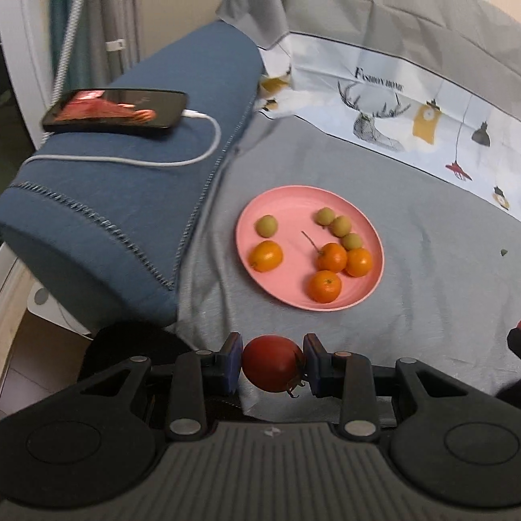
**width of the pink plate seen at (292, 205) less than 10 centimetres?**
no

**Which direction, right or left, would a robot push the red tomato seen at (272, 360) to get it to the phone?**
left

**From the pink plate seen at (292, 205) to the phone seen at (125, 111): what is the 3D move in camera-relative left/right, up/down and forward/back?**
17.9 centimetres left, 6.9 centimetres up, 18.2 centimetres back

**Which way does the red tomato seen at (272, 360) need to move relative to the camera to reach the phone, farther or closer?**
farther

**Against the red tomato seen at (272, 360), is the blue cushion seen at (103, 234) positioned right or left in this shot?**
left

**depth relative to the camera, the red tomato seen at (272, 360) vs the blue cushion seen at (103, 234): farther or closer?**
closer

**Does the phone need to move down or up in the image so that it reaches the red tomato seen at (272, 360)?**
down

